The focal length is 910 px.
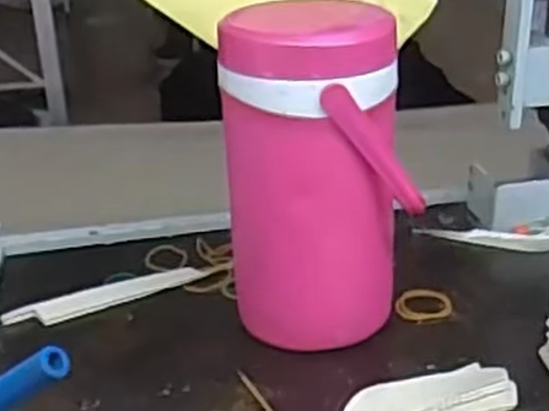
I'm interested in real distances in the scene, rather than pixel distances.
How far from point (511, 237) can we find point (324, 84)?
319mm

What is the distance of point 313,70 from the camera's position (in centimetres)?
57.6

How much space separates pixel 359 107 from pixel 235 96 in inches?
3.35

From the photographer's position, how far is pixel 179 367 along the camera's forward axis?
25.63 inches

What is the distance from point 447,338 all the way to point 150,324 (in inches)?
8.94

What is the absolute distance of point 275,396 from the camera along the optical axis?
24.11 inches

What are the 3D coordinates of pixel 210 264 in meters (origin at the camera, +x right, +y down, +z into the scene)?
(-0.054, 0.051, 0.796)

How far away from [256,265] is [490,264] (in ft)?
0.78

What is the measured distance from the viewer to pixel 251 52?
1.939 feet

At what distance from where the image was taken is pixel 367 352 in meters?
0.67

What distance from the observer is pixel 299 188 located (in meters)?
0.61

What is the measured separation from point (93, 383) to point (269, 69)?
25.1cm

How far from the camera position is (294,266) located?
0.64 meters

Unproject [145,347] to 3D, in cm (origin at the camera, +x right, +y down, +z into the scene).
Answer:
(-9.3, 10.4, 68.0)

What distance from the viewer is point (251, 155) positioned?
622mm

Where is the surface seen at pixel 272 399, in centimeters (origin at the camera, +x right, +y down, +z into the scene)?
(-0.1, 12.9, 60.9)

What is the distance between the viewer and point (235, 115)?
0.62 metres

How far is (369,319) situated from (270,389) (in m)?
0.10
